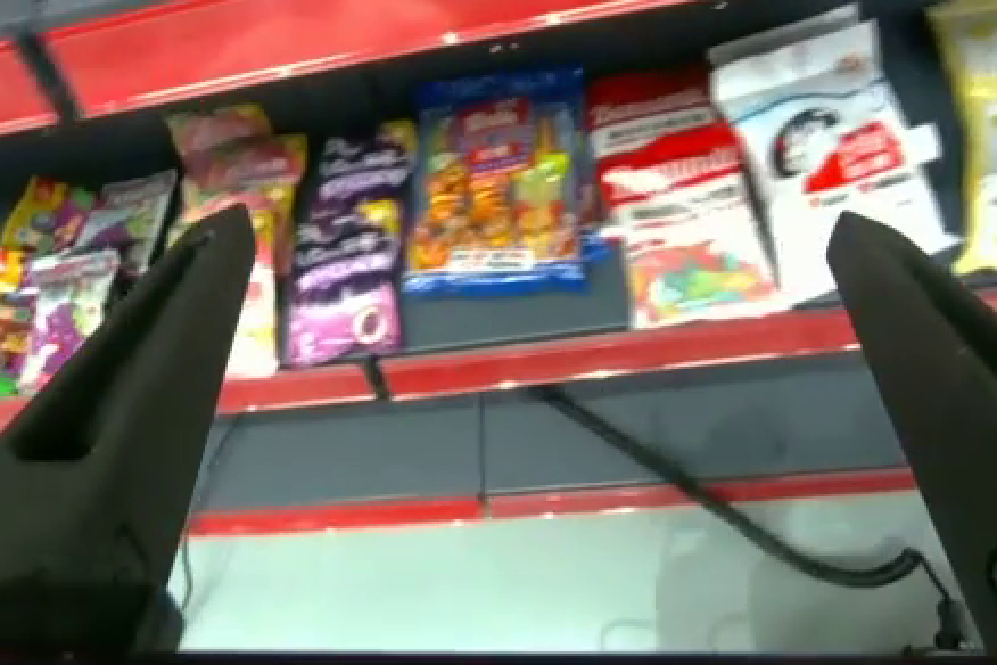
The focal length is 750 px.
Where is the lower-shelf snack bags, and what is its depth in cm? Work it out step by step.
Position in the image: (492, 176)
Endpoints: (419, 182), (590, 182)
Apparent size = 590 - 419 = 171 px
True size ≈ 16.1 cm
Depth = focal length * true size / apparent size = 750 * 16.1 / 171 = 70.6 cm
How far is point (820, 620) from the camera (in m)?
0.941
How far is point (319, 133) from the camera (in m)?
0.816
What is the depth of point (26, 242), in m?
0.839
